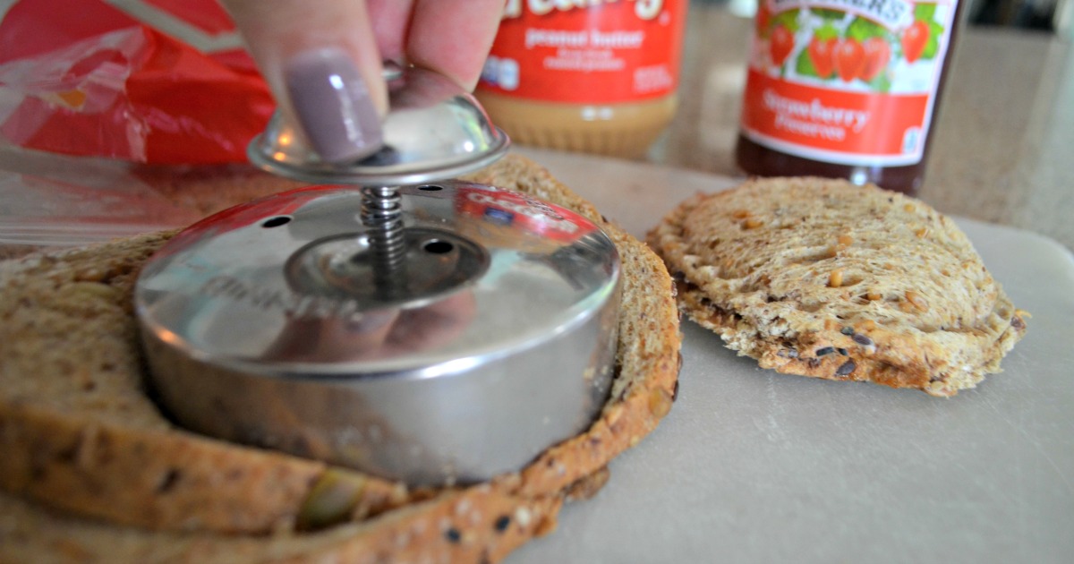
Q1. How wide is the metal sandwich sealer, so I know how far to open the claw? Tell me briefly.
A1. roughly 8.8 cm

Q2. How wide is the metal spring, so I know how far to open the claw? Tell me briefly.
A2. roughly 0.7 cm

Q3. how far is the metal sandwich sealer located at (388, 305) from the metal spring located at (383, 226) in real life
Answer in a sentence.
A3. I'd say 2.1 cm.

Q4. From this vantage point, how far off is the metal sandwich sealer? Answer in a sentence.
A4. It's about 17.1 cm away.

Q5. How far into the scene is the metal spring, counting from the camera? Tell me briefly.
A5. About 18.5 cm.

